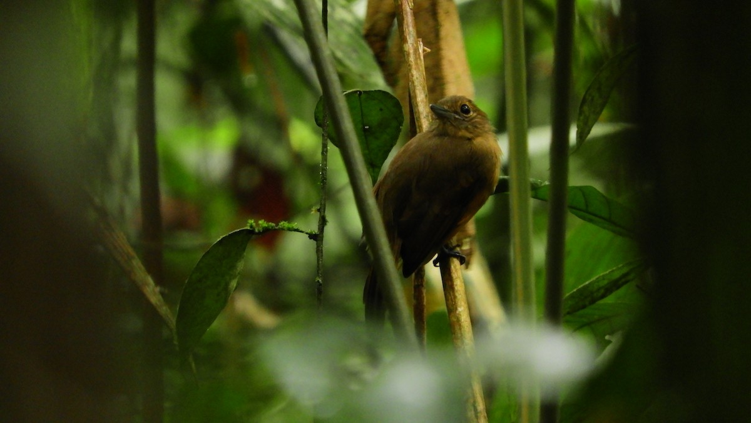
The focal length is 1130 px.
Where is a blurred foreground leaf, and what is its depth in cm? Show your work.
Position in the image: (586, 205)
Opposite edges: (499, 178), (634, 221)
Span in the image = sqrt((634 - 499)**2 + (221 - 178)**2) = 142 px
Physical span ~ 8.4 cm
Distance = focal length * physical span / span in the image = 1130 * 8.4 / 142 = 66.8 cm
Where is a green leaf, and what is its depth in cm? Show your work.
Position in the image: (209, 287)
Opposite edges: (179, 350), (243, 228)
Span in the image = sqrt((243 - 179)**2 + (350 - 228)**2) = 138 px
Physical span ~ 7.6 cm
Distance = focal length * physical span / span in the image = 1130 * 7.6 / 138 = 62.2 cm
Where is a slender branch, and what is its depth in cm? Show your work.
Position in the image: (131, 264)
Opposite edges: (89, 196), (173, 333)
Span in the image = sqrt((173 - 89)**2 + (333 - 196)**2) = 161 px
Physical span ~ 8.7 cm
Distance = focal length * physical span / span in the image = 1130 * 8.7 / 161 = 61.1 cm
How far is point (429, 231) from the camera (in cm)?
97.7
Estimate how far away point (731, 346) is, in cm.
41.3
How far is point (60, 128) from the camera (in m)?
0.508
